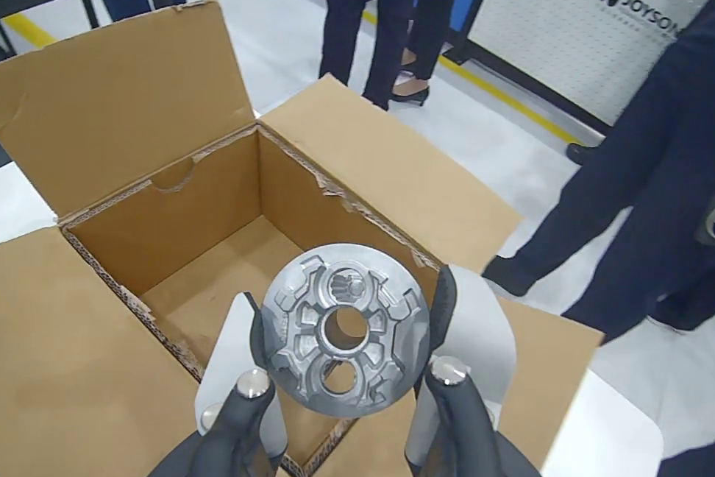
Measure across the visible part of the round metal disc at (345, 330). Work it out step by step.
Actual span ~ 5.8 cm
Edges: (341, 244), (350, 418)
Span in pixels = sqrt((350 - 341)**2 + (418 - 244)**2) = 174 px
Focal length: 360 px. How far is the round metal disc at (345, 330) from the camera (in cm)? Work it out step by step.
Distance = focal length * actual span / span in pixels = 360 * 5.8 / 174 = 12.0 cm
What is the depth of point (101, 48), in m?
0.27
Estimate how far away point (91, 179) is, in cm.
30.1
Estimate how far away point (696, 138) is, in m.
0.57
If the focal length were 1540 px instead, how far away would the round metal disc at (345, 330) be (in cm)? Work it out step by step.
Distance = focal length * actual span / span in pixels = 1540 * 5.8 / 174 = 51.3 cm
